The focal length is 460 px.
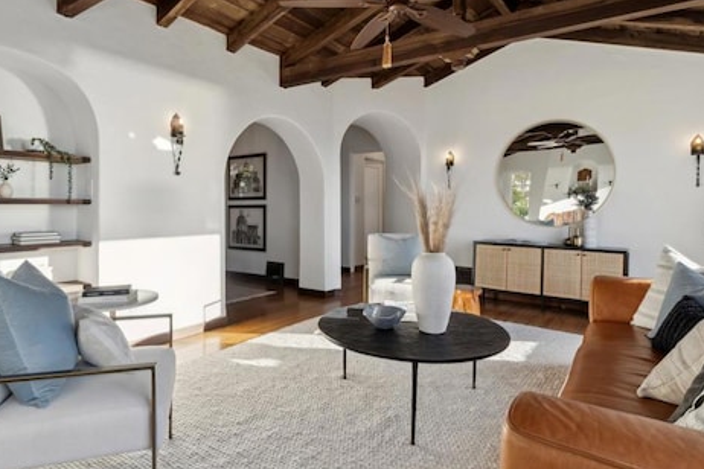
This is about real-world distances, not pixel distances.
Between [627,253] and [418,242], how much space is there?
226 cm

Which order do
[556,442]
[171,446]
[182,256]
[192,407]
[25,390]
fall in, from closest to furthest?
1. [556,442]
2. [25,390]
3. [171,446]
4. [192,407]
5. [182,256]

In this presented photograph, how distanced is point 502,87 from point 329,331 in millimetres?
4612

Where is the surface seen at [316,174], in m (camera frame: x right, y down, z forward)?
(-0.45, -0.77, 5.72)

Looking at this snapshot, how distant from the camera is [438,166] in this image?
6.50m

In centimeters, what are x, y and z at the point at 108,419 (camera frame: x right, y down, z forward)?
(-86, 65, 164)

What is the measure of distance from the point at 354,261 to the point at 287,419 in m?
5.42

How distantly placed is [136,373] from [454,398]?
1.84m

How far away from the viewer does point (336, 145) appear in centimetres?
579

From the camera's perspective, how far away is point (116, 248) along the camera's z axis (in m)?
3.72

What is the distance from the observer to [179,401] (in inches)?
109

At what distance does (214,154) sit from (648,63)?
4789mm

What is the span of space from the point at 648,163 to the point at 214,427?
16.9 feet

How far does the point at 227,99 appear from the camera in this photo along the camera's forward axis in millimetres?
4513

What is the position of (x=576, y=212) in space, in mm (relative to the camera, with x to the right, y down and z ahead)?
(2686, -273, 5508)

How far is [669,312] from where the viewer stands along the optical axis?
2.33m

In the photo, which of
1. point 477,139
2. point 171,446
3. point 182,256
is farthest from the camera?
point 477,139

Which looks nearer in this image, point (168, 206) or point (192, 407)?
point (192, 407)

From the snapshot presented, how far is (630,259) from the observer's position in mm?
5241

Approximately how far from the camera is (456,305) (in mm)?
4184

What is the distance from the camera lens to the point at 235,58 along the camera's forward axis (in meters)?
4.58

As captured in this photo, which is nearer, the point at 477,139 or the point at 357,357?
the point at 357,357

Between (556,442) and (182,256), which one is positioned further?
(182,256)
